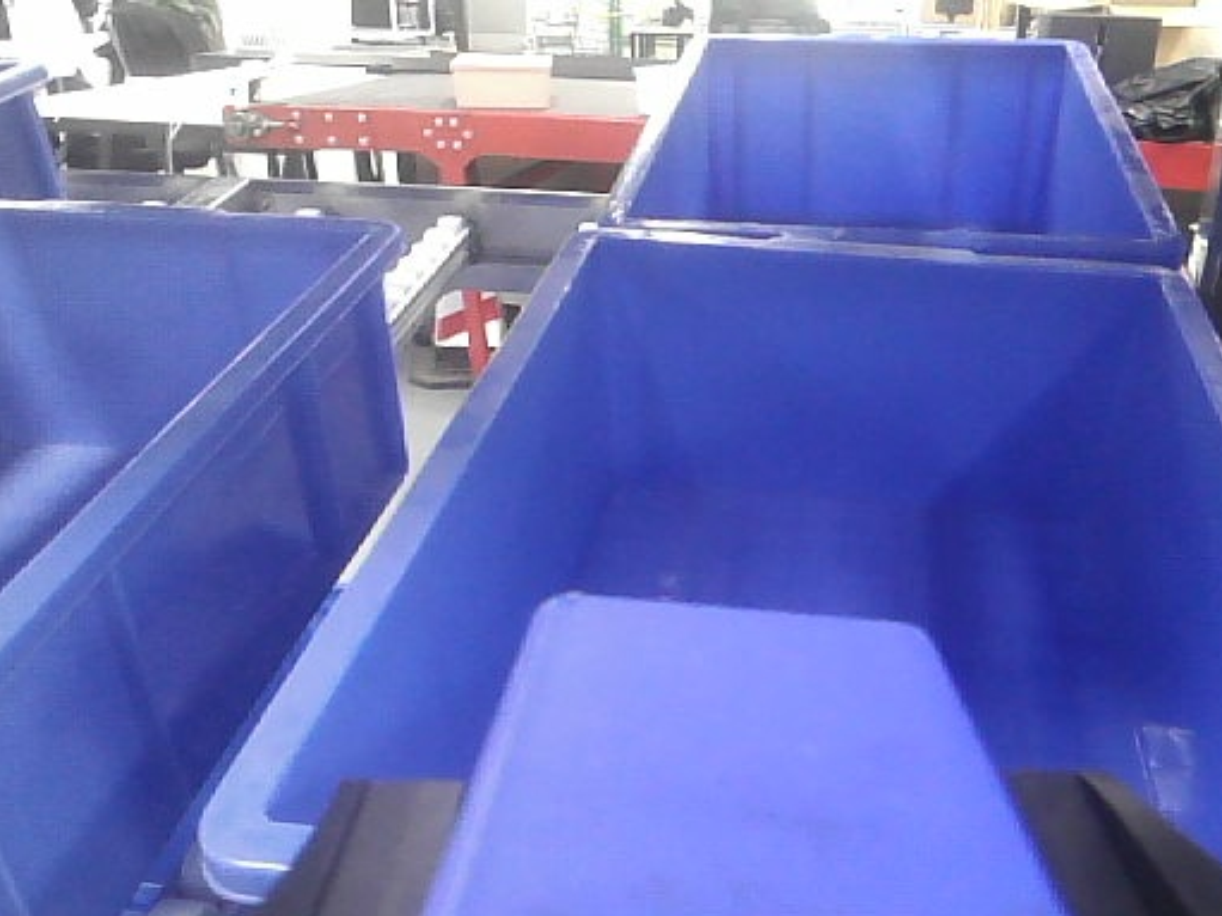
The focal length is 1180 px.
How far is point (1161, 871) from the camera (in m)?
0.09
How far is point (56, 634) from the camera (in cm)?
44.1
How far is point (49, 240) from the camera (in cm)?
74.7
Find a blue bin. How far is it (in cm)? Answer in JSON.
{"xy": [979, 144], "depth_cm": 108.3}
